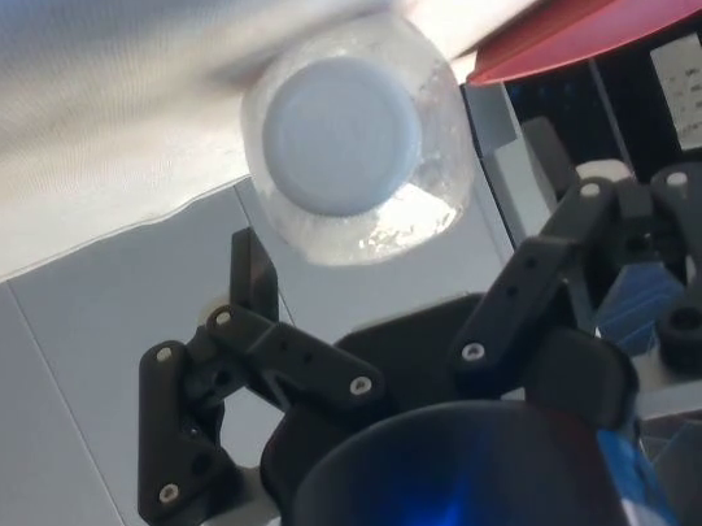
How wide does the white cap at column 343, row 134 measure?
Maybe 1.2 inches.

